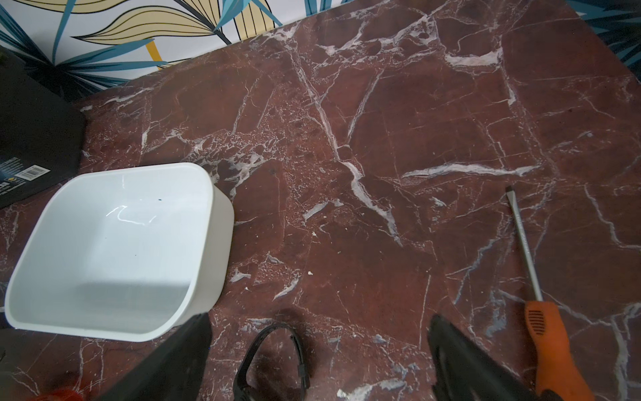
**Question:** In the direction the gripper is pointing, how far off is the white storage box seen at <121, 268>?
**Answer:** Roughly 16.4 cm.

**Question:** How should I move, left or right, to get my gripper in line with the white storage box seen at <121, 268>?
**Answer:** Left.

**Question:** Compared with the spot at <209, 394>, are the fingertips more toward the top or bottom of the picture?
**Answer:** Top.

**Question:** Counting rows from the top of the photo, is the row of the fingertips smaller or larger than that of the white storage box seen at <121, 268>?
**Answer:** Larger.

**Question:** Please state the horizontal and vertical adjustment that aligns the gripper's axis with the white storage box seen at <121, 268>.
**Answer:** Left 25.8 cm / down 12.4 cm.

